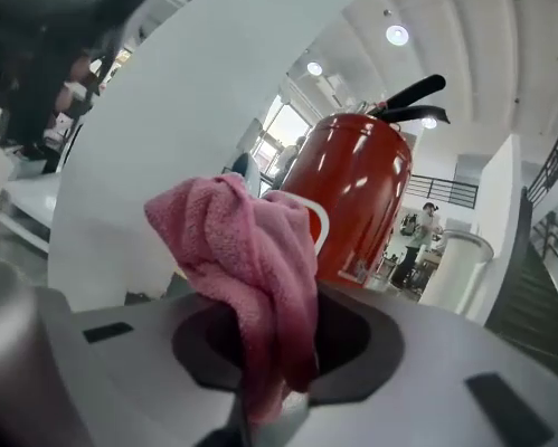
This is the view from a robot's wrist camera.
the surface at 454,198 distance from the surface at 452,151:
1.75 meters.
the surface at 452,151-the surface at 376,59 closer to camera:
The surface at 376,59.
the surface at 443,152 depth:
3.75 meters.
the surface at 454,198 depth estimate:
3.34 meters.
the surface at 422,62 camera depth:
2.28 meters.
